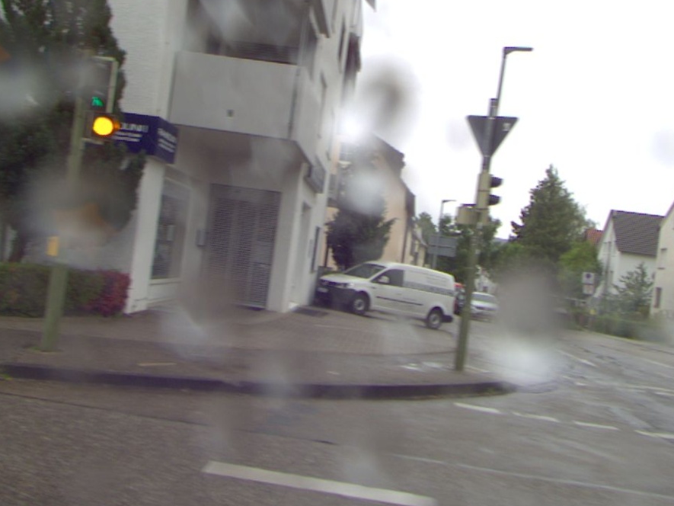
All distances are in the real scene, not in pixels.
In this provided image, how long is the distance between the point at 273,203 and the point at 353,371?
762cm

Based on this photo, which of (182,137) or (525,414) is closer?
(525,414)

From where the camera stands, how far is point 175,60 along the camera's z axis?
12843mm

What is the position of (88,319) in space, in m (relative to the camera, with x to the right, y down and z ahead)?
(-3.48, 0.90, 10.43)

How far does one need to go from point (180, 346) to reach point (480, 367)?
5.83 metres

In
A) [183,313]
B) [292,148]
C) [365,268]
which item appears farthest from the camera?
[365,268]

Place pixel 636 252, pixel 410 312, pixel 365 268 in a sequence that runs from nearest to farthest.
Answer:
pixel 410 312 < pixel 365 268 < pixel 636 252

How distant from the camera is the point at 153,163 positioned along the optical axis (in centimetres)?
1243

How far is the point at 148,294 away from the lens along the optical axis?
1301 cm

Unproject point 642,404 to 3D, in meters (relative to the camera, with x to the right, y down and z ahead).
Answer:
(4.66, 2.22, 11.64)

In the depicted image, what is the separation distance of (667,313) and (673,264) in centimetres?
512

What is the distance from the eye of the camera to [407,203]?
49901 millimetres

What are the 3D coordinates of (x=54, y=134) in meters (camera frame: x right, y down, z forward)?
(-3.82, -1.53, 10.01)

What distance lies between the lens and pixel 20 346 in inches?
313

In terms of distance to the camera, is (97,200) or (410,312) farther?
(410,312)

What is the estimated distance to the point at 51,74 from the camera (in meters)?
10.1

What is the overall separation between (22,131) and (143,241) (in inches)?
125

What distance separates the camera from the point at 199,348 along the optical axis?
9.38 m

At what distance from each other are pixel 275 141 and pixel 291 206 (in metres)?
3.06

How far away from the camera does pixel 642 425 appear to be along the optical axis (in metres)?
9.70

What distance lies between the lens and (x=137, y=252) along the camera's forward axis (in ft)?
40.1

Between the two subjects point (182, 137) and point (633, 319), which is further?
point (633, 319)

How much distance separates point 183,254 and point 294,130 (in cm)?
468
